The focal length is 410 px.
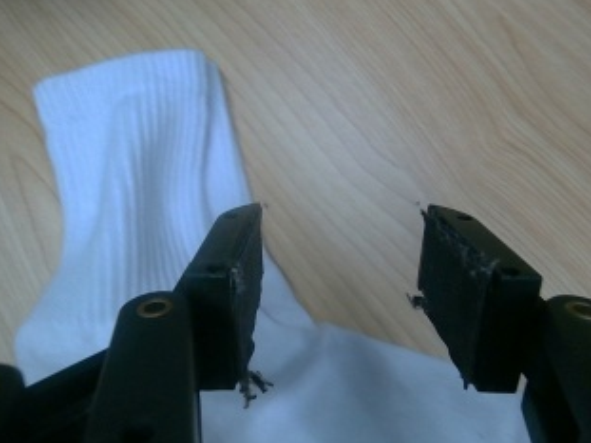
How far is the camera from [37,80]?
18.9 cm

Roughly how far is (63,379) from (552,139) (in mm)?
205

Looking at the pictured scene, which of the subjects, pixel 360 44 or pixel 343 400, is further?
pixel 360 44

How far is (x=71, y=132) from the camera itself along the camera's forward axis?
0.173m

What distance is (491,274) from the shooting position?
0.229ft

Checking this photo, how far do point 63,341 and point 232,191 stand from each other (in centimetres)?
8.0

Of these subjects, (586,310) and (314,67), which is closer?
(586,310)

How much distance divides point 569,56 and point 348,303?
0.165m

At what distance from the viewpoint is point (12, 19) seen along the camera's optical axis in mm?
199

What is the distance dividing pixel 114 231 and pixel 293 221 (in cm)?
6.8

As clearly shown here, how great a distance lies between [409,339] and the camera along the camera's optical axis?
0.158m

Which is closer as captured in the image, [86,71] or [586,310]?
[586,310]

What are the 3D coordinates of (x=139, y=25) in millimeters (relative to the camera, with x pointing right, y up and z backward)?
(-75, 95, -200)

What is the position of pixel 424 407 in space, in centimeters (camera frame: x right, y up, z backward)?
(4.7, -6.8, -15.0)

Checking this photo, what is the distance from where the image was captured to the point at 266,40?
0.651ft

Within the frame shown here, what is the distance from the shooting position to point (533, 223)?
0.173 m

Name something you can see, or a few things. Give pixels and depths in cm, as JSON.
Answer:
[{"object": "sock", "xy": [135, 164], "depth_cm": 16.1}]

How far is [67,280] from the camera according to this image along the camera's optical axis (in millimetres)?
147
